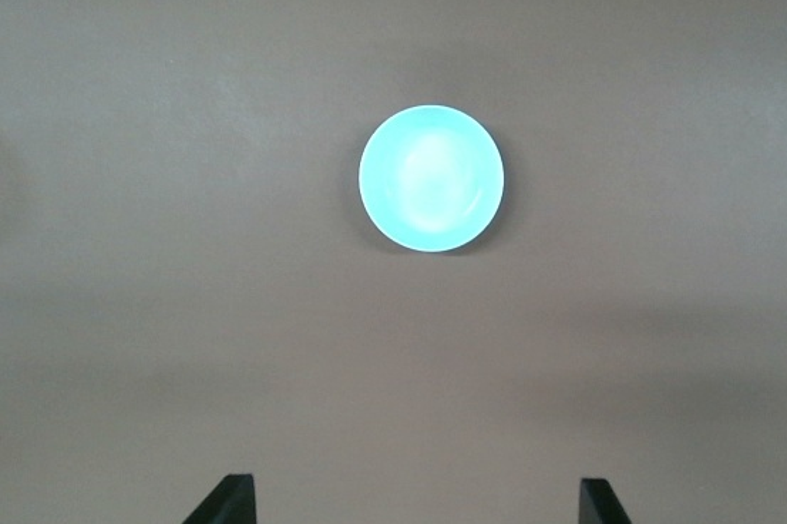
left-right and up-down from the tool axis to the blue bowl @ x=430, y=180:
11mm to the left / 118mm up
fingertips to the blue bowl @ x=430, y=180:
357mm
